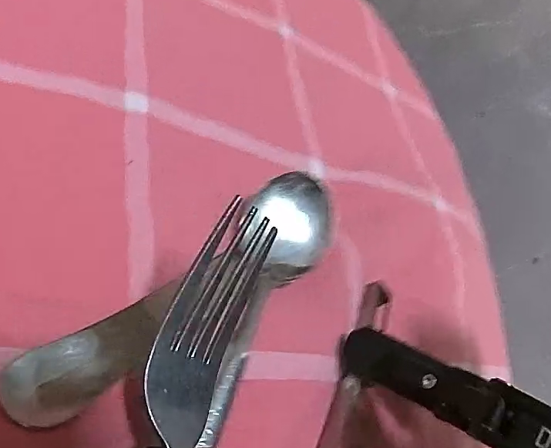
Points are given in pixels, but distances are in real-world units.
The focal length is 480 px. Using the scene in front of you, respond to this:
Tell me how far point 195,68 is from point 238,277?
0.366ft

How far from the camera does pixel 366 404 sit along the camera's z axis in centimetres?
18.0

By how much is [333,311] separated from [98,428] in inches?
4.26

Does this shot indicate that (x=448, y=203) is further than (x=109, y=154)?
Yes

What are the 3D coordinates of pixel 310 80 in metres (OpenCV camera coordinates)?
(0.023, -0.085, 0.272)

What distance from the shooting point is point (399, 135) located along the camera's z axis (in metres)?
0.32

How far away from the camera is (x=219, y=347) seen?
0.438 feet

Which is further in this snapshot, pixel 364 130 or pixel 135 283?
pixel 364 130

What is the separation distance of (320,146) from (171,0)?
10.7cm

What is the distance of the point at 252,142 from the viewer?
0.690 ft

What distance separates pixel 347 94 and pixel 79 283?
0.727 feet

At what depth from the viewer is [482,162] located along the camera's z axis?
2.309ft

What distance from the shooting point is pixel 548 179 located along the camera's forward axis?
0.62 metres

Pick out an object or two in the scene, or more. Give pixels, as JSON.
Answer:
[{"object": "spoon", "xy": [290, 232]}]

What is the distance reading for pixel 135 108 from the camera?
0.564 feet

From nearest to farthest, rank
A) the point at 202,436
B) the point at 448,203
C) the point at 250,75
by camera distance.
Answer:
the point at 202,436 < the point at 250,75 < the point at 448,203

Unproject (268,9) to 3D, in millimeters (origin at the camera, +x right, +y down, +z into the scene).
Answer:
(2, -136, 279)

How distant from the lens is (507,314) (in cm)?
65.0
